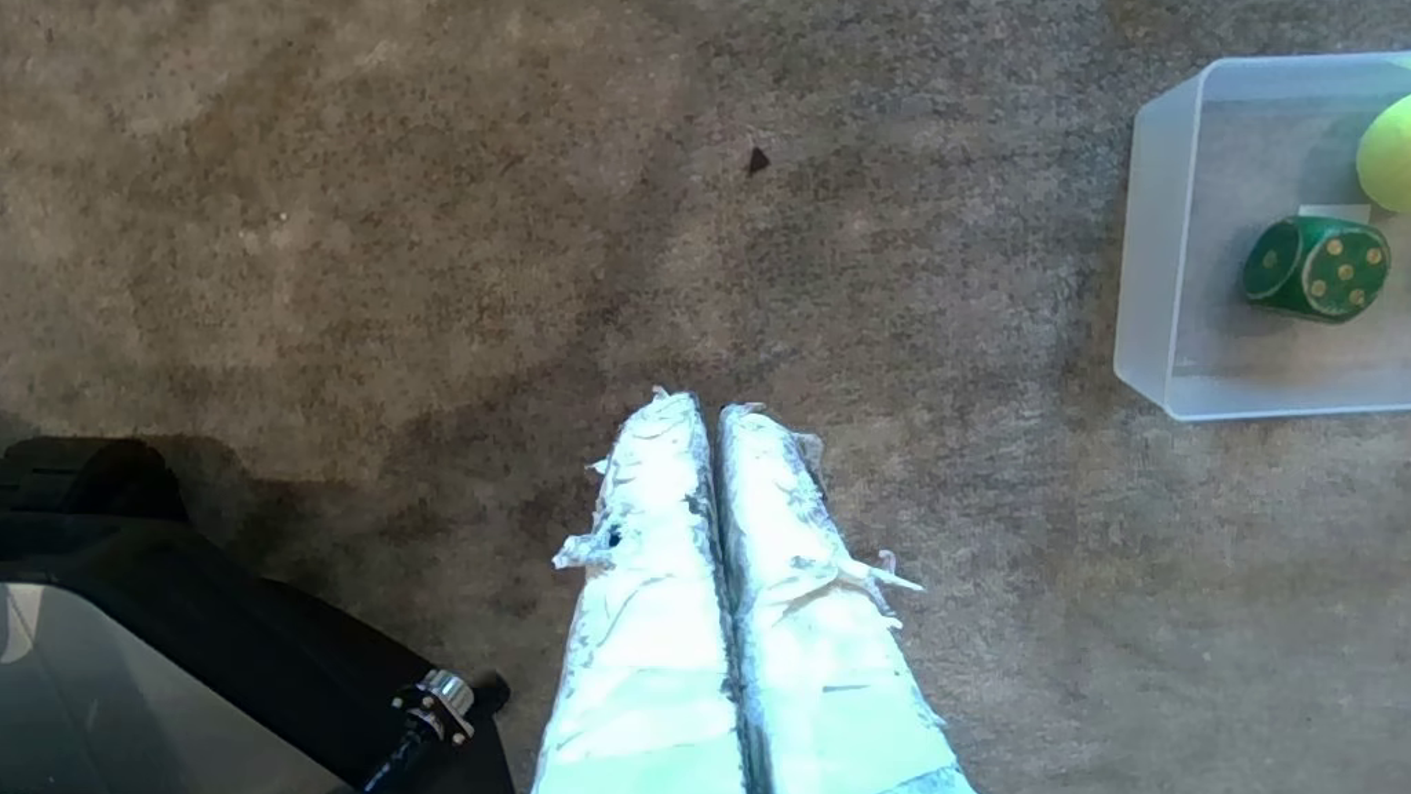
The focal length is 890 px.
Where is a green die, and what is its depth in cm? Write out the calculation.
Position in the image: (1317, 262)
Edges: (1306, 317), (1327, 218)
Span in the image = sqrt((1327 - 1306)^2 + (317 - 218)^2) = 101 px
Physical span: about 5.3 cm
Depth = focal length * physical span / span in the image = 890 * 5.3 / 101 = 46.7 cm
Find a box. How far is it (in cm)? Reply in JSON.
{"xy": [1243, 142], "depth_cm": 51.9}
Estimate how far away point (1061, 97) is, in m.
0.514
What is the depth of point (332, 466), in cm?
58.0
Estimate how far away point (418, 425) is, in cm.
57.2
